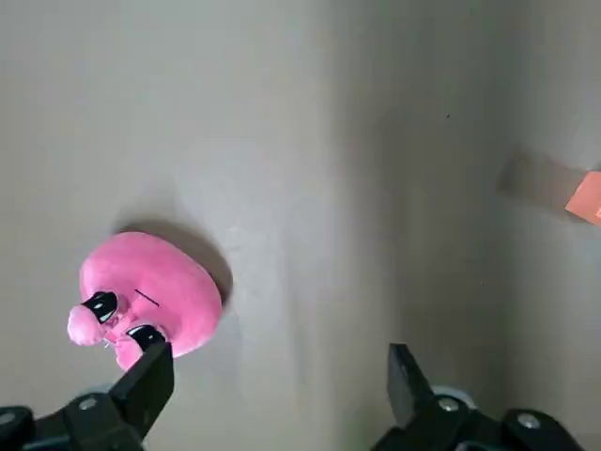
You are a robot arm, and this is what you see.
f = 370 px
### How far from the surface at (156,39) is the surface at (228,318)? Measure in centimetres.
42.0

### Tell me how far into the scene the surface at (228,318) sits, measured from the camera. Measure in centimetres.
58.7

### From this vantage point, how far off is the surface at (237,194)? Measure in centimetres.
53.9

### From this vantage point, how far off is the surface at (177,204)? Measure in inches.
21.3

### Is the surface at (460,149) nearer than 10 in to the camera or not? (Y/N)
N

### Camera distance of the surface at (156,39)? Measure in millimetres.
489

